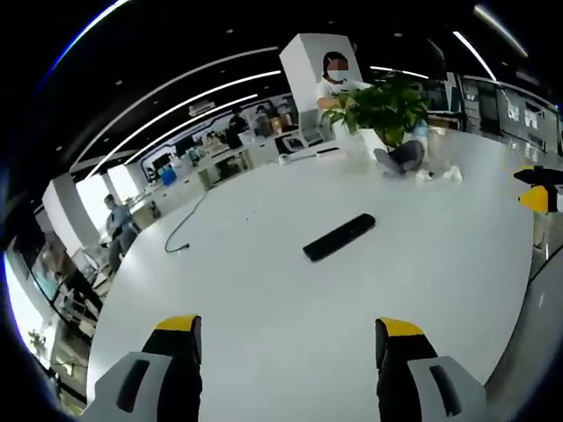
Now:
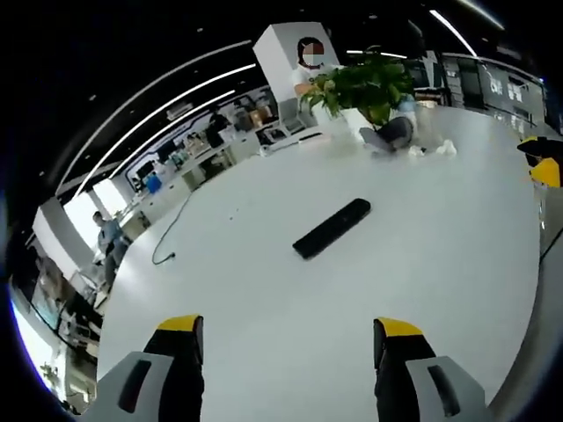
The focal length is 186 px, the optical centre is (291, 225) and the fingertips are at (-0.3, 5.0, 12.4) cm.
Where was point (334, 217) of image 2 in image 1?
[342, 228]
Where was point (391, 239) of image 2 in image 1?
[390, 251]
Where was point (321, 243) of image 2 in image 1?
[329, 249]
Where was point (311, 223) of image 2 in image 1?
[321, 231]
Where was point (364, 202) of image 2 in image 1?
[370, 217]
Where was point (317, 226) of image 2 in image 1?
[326, 234]
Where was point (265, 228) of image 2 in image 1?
[278, 231]
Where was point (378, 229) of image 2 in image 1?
[382, 242]
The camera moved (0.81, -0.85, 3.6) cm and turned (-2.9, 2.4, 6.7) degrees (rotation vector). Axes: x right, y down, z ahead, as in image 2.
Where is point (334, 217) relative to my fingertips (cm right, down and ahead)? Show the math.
Match in image 1: (342, 228)
Lens distortion: small
With the camera's turn undone = (342, 228) rotated by (2.9, -2.4, -6.7) degrees = (333, 213)
Shift in y = 213 − 217 = -4 px, too small to triangulate
Depth ≈ 31.2 cm
Right of the camera = (x − centre x) × depth / focal length = (334 − 291) × 31.2 / 186 = 7.2 cm
Down from the camera = (y − centre y) × depth / focal length = (217 − 225) × 31.2 / 186 = -1.3 cm
Offset = (right, down, depth) − fingertips = (7.2, -1.3, 31.2) − (-0.3, 5.0, 12.4) = (7.5, -6.3, 18.8) cm
Between the fingers? no
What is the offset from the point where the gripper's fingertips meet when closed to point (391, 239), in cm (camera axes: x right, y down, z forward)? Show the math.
Match in image 1: (390, 251)
Lens distortion: too large to triangulate
Depth ≈ 24.2 cm
Right of the camera ≈ 14.4 cm
Down from the camera ≈ 2.0 cm
Offset = (right, down, depth) − fingertips = (14.4, 2.0, 24.2) − (-0.3, 5.0, 12.4) = (14.7, -3.0, 11.8) cm
Between the fingers? no
